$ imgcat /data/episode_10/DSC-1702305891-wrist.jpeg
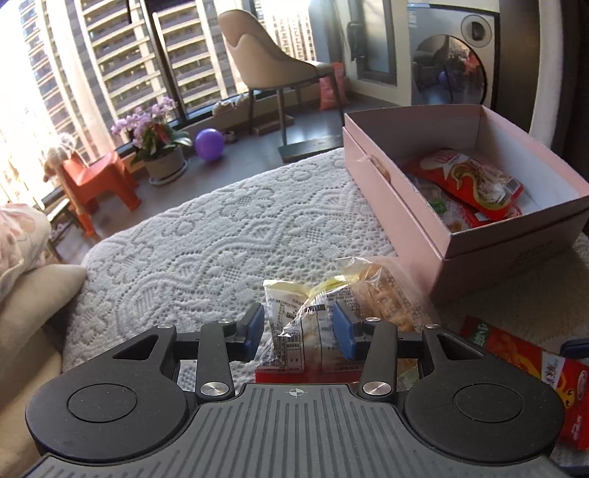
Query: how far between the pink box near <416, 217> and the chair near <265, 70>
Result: 4.8 ft.
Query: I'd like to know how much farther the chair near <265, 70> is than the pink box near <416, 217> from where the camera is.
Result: 3.6 ft.
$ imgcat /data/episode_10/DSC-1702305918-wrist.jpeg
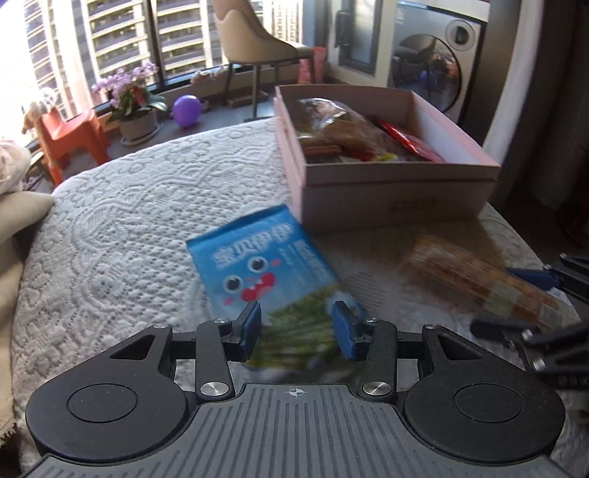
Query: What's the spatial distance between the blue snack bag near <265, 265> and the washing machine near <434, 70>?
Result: 5.4 ft.
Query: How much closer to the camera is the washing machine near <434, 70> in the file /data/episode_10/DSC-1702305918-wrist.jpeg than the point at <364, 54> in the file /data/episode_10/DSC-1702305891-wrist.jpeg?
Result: 1.7 ft.
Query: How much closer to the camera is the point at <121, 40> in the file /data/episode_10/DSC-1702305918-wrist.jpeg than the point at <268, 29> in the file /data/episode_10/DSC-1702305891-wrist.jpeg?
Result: 1.4 ft.
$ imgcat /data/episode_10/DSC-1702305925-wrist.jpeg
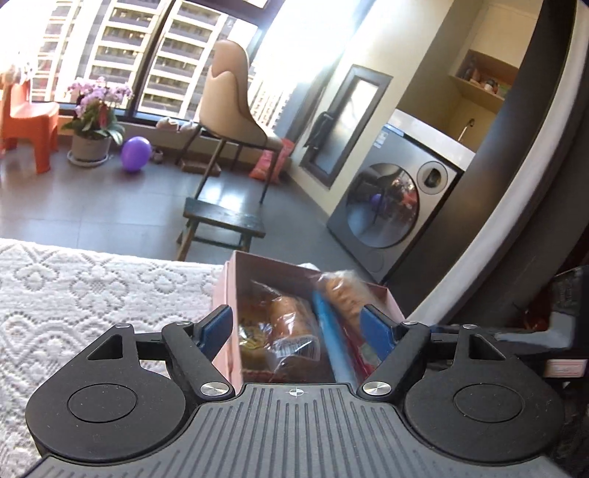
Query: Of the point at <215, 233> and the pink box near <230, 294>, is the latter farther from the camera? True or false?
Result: False.
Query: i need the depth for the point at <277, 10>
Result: 4.7 ft.
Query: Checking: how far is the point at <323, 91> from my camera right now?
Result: 6.8 ft.
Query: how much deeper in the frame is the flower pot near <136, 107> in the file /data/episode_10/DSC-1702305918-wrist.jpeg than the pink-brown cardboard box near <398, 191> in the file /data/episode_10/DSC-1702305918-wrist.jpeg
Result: 3.7 ft.
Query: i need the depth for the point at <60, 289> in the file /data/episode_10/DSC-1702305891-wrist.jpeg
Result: 0.7 ft.
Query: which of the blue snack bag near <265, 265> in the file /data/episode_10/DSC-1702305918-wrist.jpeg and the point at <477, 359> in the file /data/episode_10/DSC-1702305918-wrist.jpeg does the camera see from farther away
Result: The blue snack bag near <265, 265> in the file /data/episode_10/DSC-1702305918-wrist.jpeg.
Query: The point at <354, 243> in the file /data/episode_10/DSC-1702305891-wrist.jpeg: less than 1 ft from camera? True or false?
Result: True.
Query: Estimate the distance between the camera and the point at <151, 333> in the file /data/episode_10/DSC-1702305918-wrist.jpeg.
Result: 0.3 ft.
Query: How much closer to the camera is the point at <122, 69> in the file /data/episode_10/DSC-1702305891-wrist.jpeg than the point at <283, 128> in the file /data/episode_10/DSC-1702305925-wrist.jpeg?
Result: 3.1 ft.
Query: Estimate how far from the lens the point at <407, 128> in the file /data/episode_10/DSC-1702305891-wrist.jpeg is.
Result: 0.9 ft.
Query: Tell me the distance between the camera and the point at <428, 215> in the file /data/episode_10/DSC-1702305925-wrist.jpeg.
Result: 4.4 ft.
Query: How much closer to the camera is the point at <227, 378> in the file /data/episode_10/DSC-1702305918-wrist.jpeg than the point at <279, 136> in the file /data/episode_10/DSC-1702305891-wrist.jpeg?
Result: 5.4 ft.
